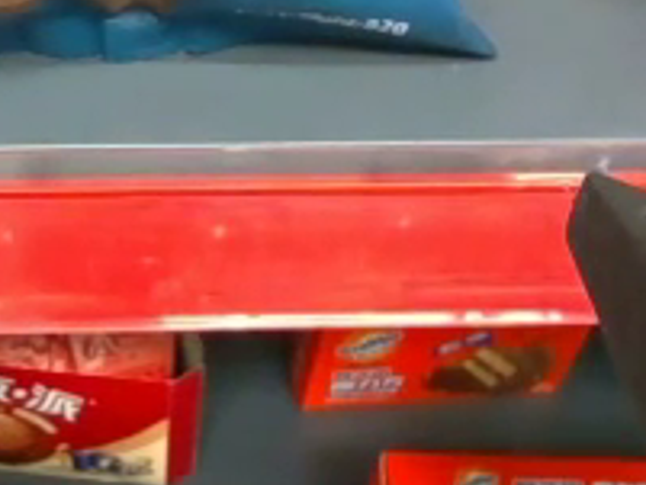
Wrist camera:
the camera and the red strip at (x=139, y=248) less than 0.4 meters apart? yes
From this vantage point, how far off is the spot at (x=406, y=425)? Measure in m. 0.692
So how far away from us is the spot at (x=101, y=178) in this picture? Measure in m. 0.261
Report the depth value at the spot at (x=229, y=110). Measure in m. 0.273
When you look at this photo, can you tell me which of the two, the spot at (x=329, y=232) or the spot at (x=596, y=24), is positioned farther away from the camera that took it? spot at (x=596, y=24)
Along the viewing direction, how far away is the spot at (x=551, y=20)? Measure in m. 0.318
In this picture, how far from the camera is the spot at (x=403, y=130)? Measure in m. 0.278
